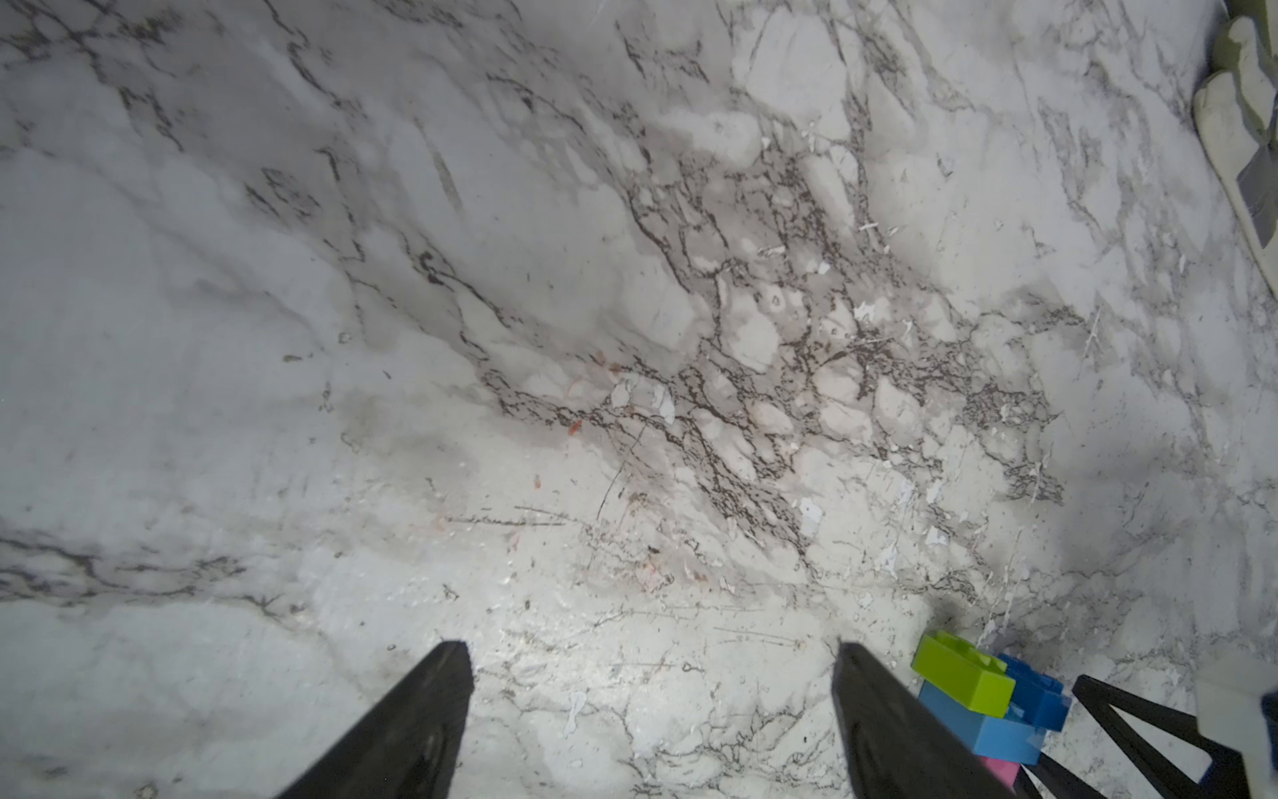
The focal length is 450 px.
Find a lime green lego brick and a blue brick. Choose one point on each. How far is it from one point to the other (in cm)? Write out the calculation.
Lime green lego brick: at (952, 664), depth: about 22.8 cm
Blue brick: at (1005, 739), depth: about 22.9 cm
Difference in the image plane: about 4.6 cm
Depth difference = 22.9 - 22.8 = 0.1 cm
Total distance = sqrt(difference in the image plane^2 + depth difference^2) = sqrt(4.6^2 + 0.1^2) = 4.6 cm
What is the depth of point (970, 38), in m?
0.210
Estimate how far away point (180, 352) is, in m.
0.115
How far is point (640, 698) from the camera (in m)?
0.181
